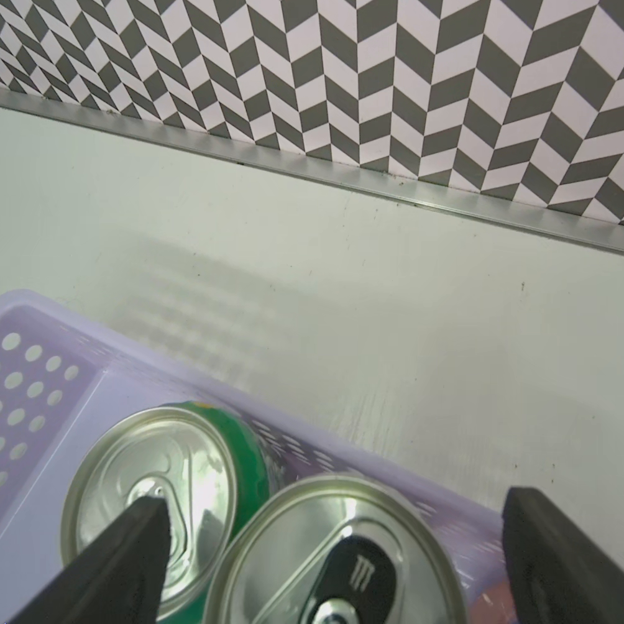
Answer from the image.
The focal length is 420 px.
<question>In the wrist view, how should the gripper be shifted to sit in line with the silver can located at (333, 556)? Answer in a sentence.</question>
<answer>Lining the jaws up with the silver can located at (333, 556) requires a translation of 0 millimetres to the right and 2 millimetres down.</answer>
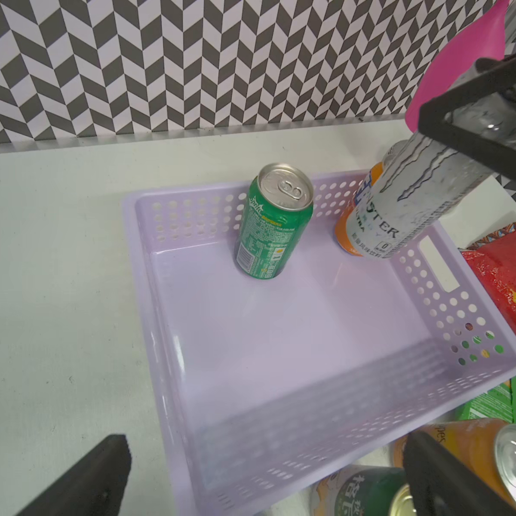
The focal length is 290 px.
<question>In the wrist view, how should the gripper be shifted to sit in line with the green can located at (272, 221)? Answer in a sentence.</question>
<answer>Lining the jaws up with the green can located at (272, 221) requires a translation of 20 millimetres to the right and 10 millimetres up.</answer>
